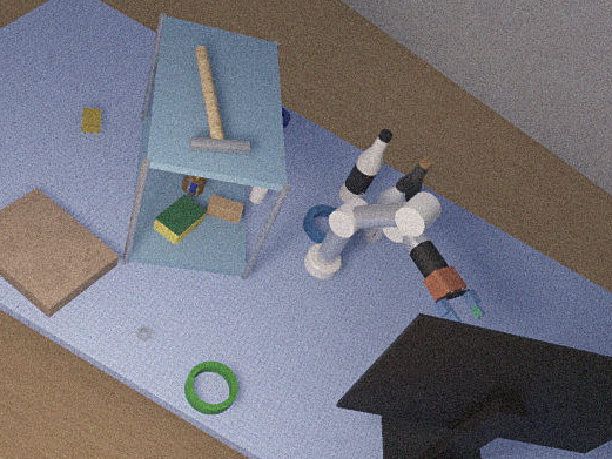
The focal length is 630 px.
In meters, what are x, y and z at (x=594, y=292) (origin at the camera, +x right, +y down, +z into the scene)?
(0.796, 0.175, 1.757)

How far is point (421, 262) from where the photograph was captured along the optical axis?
1.327 meters

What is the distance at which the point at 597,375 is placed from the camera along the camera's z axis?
39.14 inches

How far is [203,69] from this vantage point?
1.253 metres

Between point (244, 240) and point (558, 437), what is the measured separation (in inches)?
29.70

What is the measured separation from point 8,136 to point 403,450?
1094 millimetres

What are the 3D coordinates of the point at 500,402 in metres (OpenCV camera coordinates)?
(0.327, 0.290, 1.062)

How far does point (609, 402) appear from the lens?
1064 millimetres

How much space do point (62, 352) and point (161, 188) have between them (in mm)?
809

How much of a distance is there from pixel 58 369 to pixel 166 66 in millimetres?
1101

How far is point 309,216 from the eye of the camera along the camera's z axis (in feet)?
5.040

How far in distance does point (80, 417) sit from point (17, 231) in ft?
2.718

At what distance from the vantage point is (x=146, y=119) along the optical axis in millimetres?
1564

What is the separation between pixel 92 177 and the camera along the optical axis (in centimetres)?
141.6

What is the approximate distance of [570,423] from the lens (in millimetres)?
1134

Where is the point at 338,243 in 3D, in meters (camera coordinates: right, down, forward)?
(0.072, 0.031, 1.382)

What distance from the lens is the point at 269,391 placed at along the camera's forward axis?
124.0 centimetres
